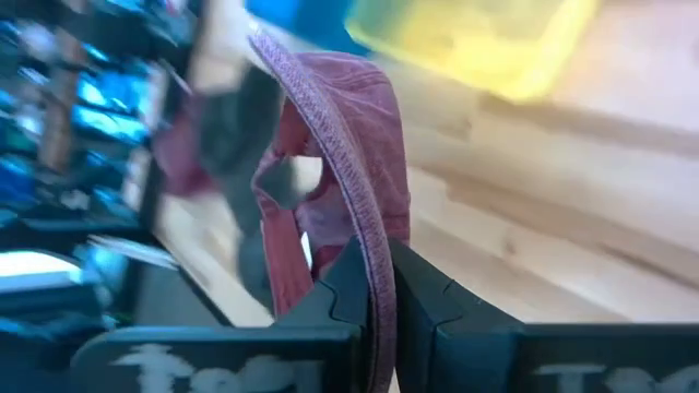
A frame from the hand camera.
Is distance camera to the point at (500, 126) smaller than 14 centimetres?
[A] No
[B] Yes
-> A
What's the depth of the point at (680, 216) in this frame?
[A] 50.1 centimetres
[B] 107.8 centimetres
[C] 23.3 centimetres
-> C
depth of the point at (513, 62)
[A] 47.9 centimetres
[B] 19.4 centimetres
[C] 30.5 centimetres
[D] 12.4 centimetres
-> C
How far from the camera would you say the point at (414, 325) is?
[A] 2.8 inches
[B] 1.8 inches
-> A
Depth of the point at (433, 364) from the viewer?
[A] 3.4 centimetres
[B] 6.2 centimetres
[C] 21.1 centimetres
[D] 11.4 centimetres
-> B
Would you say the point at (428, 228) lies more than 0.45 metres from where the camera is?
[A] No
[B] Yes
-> A
